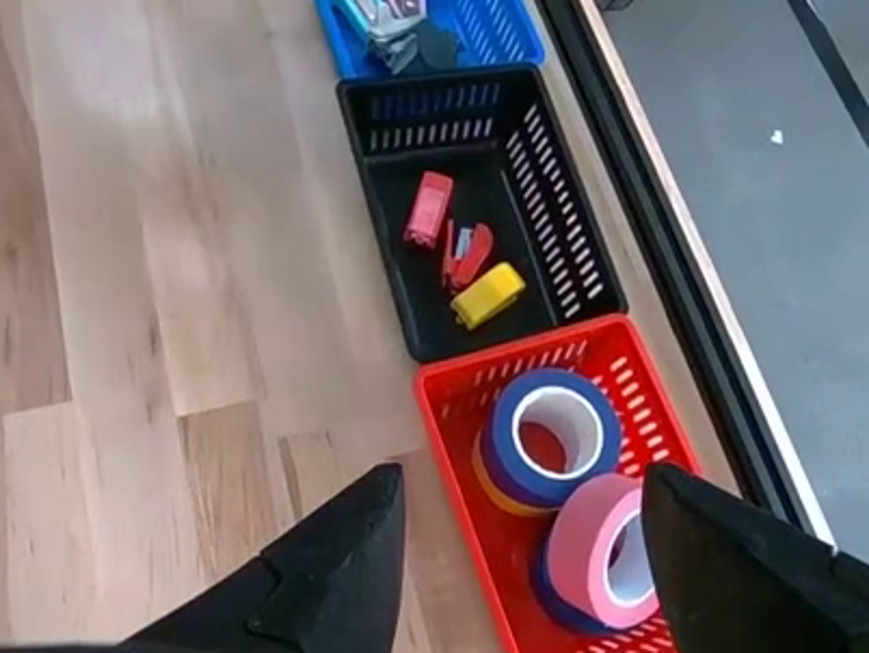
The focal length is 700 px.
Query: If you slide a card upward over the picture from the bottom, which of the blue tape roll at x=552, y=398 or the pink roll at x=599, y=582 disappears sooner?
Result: the pink roll
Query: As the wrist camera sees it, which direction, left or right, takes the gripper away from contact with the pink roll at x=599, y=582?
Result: left
